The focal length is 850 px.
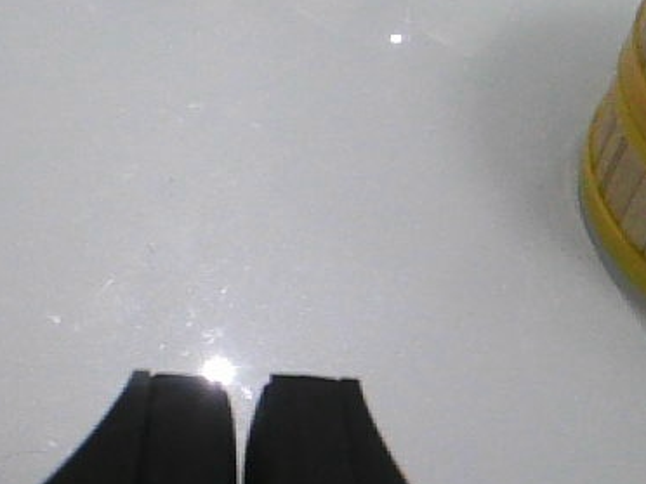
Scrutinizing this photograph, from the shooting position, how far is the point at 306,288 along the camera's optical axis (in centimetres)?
38.2

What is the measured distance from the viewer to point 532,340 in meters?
0.37

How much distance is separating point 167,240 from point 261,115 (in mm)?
100

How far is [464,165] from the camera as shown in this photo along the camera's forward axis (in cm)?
44.0

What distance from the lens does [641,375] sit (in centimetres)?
36.7

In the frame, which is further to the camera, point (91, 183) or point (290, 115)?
point (290, 115)

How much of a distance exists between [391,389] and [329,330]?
0.121 ft

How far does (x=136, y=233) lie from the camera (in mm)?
394

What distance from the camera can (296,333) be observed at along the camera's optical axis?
0.36m

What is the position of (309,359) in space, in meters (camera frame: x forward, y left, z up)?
(0.357, 0.006, -0.049)

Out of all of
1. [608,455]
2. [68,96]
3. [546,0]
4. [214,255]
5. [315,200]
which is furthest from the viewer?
[546,0]

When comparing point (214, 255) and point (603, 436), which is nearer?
point (603, 436)

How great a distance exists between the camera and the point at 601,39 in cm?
51.8

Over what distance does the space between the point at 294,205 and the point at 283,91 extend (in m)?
0.09

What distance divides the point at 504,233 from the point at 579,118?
9.8 cm

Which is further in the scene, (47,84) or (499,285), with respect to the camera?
(47,84)

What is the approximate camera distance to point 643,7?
39.5 cm

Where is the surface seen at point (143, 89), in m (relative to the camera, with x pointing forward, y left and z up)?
(0.461, 0.099, 0.084)

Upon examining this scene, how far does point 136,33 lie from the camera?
0.49 meters

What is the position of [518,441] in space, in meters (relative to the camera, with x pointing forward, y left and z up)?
(0.342, -0.076, -0.078)

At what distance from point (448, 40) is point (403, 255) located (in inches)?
6.64

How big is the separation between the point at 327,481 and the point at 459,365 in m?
0.28

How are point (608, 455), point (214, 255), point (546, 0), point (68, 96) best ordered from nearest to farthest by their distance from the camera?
1. point (608, 455)
2. point (214, 255)
3. point (68, 96)
4. point (546, 0)
